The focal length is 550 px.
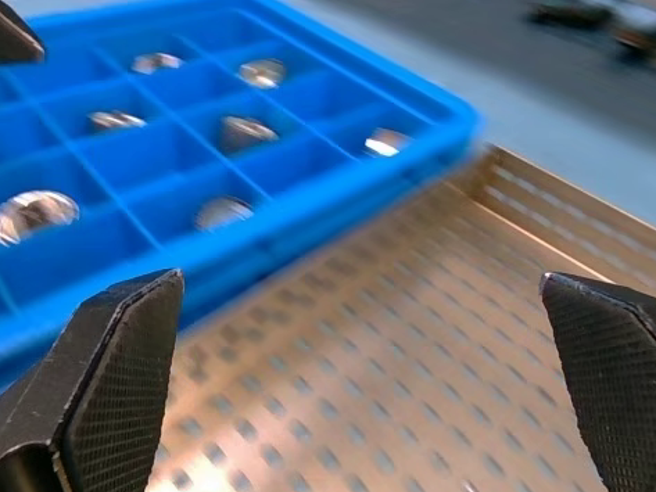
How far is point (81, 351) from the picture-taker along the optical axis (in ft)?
0.22

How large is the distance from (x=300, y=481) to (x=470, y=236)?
0.538 ft

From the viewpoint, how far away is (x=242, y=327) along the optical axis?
233 millimetres

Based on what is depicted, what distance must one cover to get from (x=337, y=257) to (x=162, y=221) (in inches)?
3.38

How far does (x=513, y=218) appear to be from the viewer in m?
0.31

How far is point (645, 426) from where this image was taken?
7.4 cm

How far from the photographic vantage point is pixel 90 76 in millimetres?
335

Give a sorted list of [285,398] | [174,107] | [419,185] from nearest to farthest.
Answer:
[285,398], [419,185], [174,107]

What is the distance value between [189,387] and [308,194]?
0.295ft

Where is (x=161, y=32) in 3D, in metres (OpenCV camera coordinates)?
(-0.112, -0.144, 0.359)

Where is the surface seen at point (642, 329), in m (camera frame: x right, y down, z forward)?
(0.043, 0.011, 0.076)

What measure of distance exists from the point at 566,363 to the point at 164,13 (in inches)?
13.73

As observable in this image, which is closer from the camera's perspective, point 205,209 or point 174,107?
point 205,209

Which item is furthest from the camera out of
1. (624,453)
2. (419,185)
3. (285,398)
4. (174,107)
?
(174,107)

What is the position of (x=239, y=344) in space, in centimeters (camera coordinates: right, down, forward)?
(-3.7, 4.1, 22.8)

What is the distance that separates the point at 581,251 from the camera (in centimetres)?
29.7

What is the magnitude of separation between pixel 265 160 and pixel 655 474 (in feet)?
0.74

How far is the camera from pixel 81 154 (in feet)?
0.83

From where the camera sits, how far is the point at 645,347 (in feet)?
0.24

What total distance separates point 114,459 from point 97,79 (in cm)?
32.3

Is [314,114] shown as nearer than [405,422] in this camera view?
No

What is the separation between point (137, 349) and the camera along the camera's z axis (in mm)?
77

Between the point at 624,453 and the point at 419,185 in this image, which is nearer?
the point at 624,453
